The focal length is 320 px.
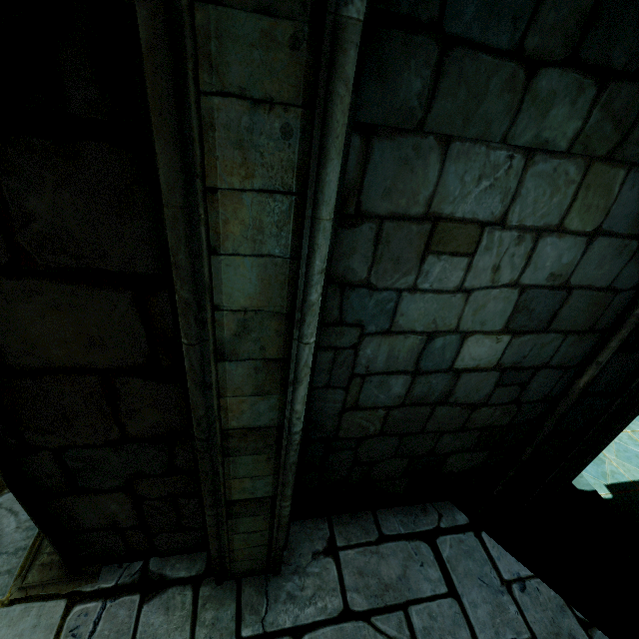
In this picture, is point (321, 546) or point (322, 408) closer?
point (322, 408)

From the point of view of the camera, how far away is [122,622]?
7.48 feet

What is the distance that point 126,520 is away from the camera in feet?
7.26

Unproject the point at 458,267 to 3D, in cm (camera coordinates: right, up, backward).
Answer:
(75, 28, -171)

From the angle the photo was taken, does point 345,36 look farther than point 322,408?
No

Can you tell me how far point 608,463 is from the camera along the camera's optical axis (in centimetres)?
704

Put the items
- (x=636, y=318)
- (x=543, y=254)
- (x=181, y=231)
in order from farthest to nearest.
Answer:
(x=636, y=318)
(x=543, y=254)
(x=181, y=231)

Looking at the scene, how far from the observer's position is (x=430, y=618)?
2.50 meters

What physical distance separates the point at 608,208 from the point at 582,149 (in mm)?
396

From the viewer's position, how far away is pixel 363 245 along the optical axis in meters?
1.54

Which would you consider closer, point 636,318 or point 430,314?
point 430,314

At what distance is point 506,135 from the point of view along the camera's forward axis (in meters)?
1.40

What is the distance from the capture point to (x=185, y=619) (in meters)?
2.32

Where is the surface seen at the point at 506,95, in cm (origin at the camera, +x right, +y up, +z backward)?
(76, 91, -130)

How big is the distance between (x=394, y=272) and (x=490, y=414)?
5.47 feet

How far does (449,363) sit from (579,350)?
102 cm

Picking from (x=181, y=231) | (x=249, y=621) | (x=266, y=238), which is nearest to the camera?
(x=181, y=231)

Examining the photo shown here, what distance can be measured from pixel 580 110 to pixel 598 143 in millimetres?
218

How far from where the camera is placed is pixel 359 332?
72.4 inches

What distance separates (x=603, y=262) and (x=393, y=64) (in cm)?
167

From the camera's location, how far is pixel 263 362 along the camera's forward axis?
1.36 m

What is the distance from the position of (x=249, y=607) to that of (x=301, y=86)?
10.7 feet

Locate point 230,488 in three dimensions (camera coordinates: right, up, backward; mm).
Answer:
(-513, -972, -1835)
